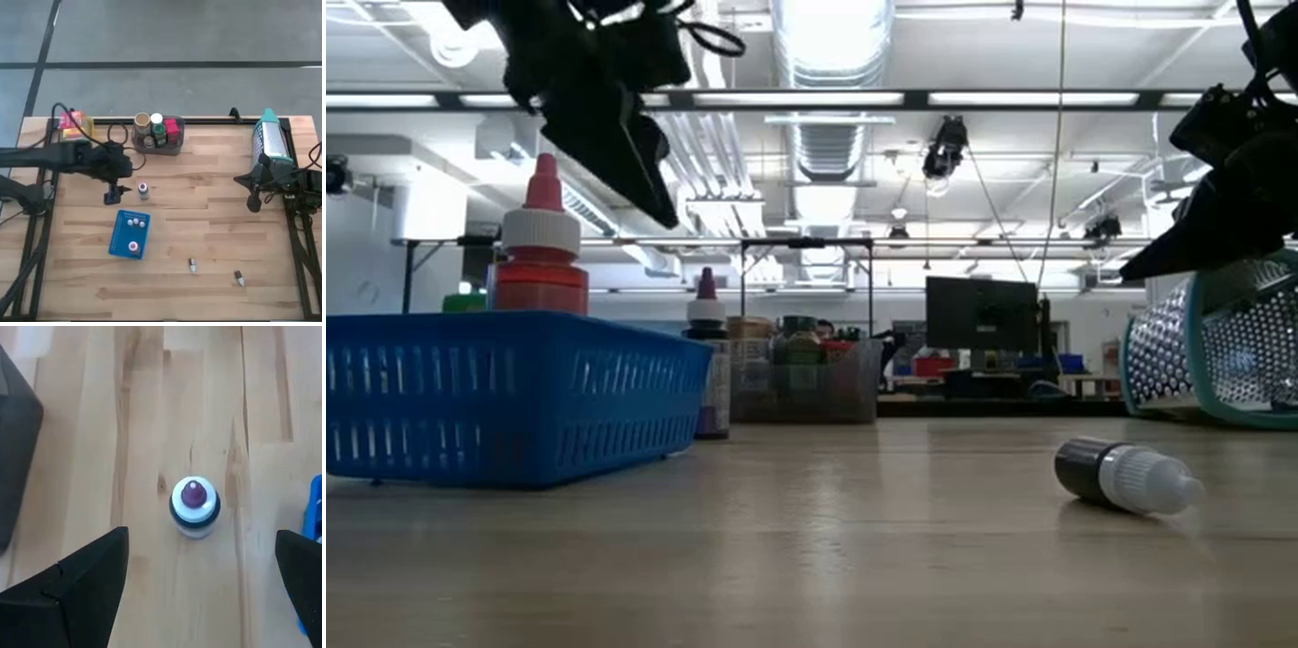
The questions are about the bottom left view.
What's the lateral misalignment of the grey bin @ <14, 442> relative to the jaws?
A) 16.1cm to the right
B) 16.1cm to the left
B)
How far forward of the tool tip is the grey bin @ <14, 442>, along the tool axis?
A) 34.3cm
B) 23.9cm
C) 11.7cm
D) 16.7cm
D)
